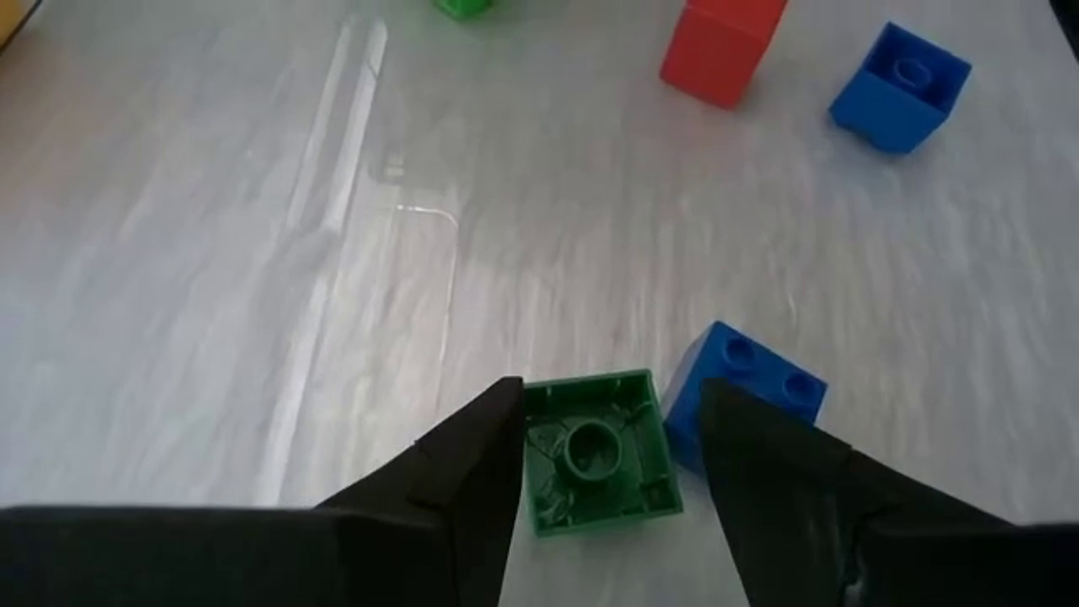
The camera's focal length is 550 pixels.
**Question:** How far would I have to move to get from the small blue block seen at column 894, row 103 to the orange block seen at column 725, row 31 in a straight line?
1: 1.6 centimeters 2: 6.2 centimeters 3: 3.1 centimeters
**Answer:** 2

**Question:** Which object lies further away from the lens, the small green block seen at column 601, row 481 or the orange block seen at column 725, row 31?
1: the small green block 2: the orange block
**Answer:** 2

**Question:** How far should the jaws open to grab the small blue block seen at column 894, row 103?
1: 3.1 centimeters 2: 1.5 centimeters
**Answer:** 1

